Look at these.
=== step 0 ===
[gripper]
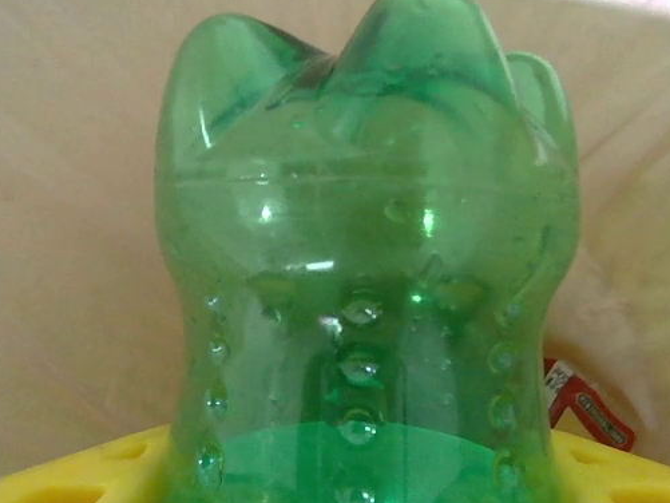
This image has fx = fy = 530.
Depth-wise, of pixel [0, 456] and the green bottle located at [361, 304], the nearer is the green bottle located at [361, 304].
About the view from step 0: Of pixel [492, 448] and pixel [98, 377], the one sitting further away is pixel [98, 377].
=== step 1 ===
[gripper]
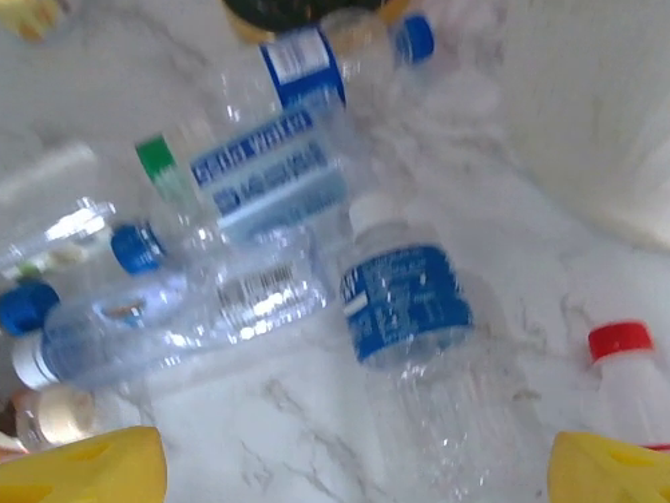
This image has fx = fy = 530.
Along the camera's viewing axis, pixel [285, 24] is 382 mm out.
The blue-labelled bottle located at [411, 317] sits 250 mm from the camera.
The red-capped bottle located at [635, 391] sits 253 mm from the camera.
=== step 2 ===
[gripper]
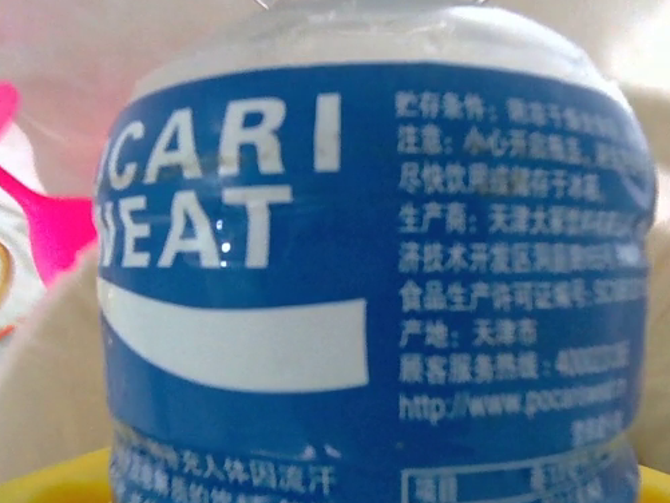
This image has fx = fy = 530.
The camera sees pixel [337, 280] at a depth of 50 mm.
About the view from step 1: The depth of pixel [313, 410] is 303 mm.
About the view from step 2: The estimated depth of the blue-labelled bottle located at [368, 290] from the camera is 50 mm.
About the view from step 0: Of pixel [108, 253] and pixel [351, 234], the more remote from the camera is pixel [108, 253].
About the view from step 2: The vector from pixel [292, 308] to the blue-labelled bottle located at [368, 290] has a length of 7 mm.
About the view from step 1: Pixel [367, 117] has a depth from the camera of 367 mm.
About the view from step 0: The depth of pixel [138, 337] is 197 mm.
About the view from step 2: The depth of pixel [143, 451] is 57 mm.
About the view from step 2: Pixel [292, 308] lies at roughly 50 mm from the camera.
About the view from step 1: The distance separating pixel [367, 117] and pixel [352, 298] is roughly 153 mm.
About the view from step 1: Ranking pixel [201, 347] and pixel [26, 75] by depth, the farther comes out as pixel [26, 75].
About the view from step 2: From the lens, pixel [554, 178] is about 56 mm away.
